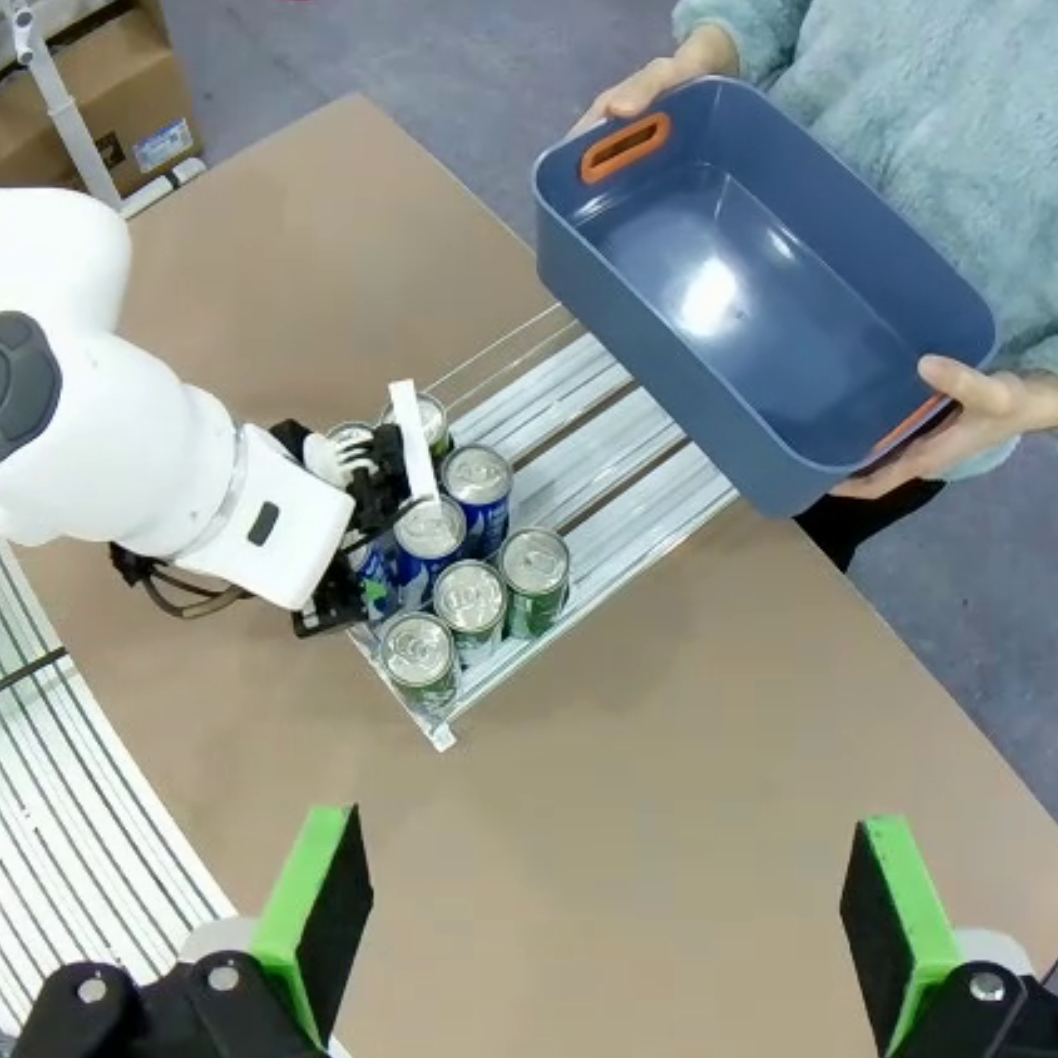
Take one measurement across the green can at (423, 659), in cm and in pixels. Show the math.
Real size: about 4.8 cm
Endpoints: (393, 680), (452, 641)
Size in the image = sqrt((452 - 393)^2 + (680 - 641)^2) = 71 px
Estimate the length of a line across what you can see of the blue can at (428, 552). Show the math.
Real size: about 4.5 cm
Endpoints: (397, 552), (460, 552)
Size in the image = 460 - 397 = 63 px
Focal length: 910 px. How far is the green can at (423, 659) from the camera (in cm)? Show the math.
Distance from the camera = focal length * real size / size in the image = 910 * 4.8 / 71 = 61.5 cm
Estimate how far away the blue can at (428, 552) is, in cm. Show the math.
Distance from the camera = focal length * real size / size in the image = 910 * 4.5 / 63 = 65.0 cm
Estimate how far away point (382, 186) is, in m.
0.897
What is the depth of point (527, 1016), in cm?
66.7
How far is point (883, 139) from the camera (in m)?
0.592
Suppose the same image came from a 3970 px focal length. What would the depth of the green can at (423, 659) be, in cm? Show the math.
Distance from the camera = focal length * real size / size in the image = 3970 * 4.8 / 71 = 268.4 cm
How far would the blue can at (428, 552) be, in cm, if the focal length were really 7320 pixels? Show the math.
Distance from the camera = focal length * real size / size in the image = 7320 * 4.5 / 63 = 522.9 cm
